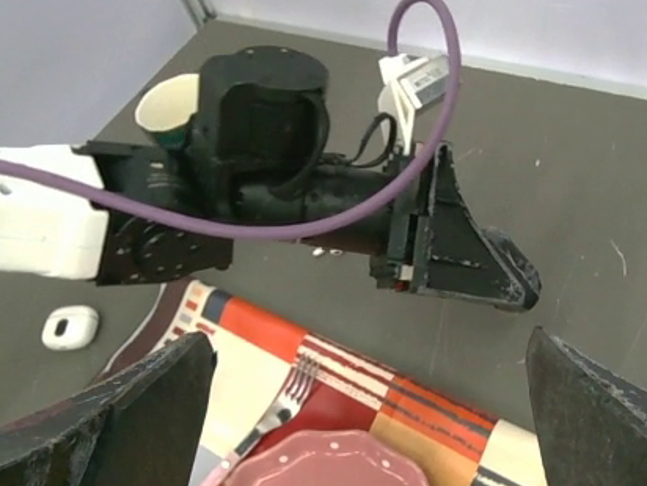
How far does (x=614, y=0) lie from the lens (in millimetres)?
599

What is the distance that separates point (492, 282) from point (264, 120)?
0.597ft

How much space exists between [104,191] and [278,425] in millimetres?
272

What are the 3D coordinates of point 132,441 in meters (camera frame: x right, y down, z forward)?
(-0.031, 0.032, 0.102)

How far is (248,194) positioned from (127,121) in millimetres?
532

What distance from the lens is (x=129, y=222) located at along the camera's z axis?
0.34 metres

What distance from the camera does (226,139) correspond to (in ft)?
1.16

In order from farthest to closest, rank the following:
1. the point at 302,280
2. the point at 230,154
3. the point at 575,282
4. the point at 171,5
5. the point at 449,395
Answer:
the point at 171,5 > the point at 302,280 > the point at 575,282 > the point at 449,395 > the point at 230,154

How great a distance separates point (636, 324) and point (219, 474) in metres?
0.36

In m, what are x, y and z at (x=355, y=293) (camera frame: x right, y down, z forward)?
(0.031, 0.048, 0.583)

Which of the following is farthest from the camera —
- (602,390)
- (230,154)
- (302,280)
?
(302,280)

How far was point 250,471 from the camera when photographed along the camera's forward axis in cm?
48.7

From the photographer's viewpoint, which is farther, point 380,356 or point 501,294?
point 380,356

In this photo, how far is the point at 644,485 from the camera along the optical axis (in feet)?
0.26

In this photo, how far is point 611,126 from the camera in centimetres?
61.5

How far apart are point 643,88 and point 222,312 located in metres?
0.50

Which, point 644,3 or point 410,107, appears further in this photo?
point 644,3

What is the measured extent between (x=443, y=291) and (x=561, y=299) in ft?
0.59

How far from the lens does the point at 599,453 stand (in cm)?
9.6

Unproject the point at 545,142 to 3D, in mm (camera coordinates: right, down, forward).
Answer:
(232, -105, 627)

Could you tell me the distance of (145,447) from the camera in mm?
108

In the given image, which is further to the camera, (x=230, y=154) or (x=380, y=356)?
(x=380, y=356)

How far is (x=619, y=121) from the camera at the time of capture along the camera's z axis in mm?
616
